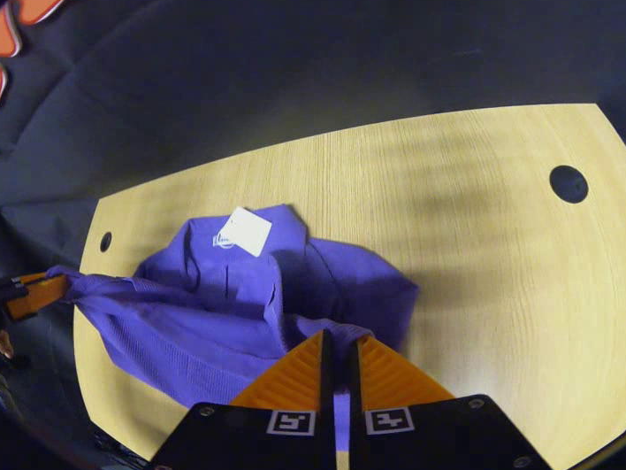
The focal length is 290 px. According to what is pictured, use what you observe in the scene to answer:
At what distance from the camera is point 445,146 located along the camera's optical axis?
0.32m

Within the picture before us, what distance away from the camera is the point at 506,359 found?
0.20 meters

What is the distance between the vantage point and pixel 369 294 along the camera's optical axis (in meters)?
0.27

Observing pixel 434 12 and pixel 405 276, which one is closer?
pixel 434 12

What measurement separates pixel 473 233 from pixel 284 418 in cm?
27.0

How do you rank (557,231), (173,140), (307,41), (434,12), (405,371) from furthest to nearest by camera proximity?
(173,140) → (557,231) → (307,41) → (434,12) → (405,371)

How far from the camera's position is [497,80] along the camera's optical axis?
23.4 cm

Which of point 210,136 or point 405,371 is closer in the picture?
point 405,371

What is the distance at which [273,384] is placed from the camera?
9.9cm

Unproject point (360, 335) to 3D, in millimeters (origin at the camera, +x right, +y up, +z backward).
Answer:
(24, -60, -139)

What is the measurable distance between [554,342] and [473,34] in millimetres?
344

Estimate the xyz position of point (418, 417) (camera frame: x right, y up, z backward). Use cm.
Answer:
(3.1, -6.5, -6.6)

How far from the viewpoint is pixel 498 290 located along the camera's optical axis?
232 millimetres

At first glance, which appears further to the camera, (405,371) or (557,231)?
(557,231)

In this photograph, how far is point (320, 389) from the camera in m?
0.10

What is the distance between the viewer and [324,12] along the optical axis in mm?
157

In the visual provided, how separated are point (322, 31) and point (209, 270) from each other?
0.34 metres

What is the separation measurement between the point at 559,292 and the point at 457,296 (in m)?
0.12

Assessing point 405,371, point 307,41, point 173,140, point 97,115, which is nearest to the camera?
point 405,371

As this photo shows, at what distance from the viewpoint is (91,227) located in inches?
22.92

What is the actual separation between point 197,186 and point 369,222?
1.004 feet

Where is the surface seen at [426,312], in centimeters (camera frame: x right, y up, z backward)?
(10.9, -8.8, -25.4)

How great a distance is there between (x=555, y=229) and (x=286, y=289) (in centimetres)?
30.6
